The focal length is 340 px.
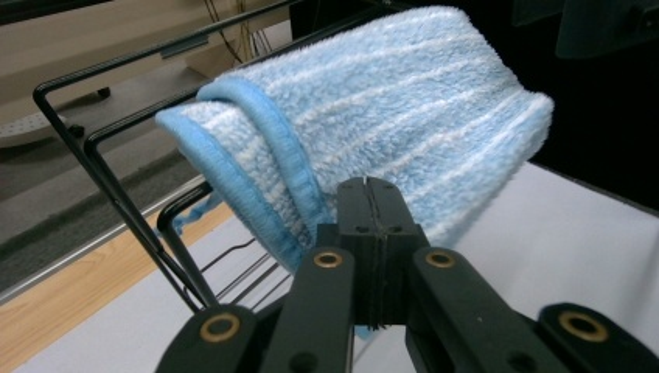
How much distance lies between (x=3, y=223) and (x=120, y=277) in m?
1.19

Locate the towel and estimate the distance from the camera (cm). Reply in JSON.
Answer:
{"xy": [373, 123], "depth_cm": 13.8}

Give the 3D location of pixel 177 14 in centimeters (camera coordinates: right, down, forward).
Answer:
(-57.5, -65.1, 126.7)

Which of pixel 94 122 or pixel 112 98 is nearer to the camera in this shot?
pixel 94 122

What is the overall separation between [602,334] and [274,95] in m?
0.11

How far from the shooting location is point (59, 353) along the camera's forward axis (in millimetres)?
313

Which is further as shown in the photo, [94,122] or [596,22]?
[94,122]

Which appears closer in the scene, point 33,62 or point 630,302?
point 630,302

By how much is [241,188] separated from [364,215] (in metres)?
0.05

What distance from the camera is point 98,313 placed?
1.117 ft

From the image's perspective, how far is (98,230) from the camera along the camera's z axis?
115.8 centimetres

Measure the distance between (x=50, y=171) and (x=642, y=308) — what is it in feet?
5.80

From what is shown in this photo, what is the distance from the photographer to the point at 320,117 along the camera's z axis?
0.429 ft

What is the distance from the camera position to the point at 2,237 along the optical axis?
1.13 metres

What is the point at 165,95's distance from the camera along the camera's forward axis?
1.74 metres

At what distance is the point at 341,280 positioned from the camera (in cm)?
6.3

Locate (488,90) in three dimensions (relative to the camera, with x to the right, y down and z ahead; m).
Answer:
(0.075, -0.045, 0.159)

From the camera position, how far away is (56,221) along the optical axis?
46.46 inches
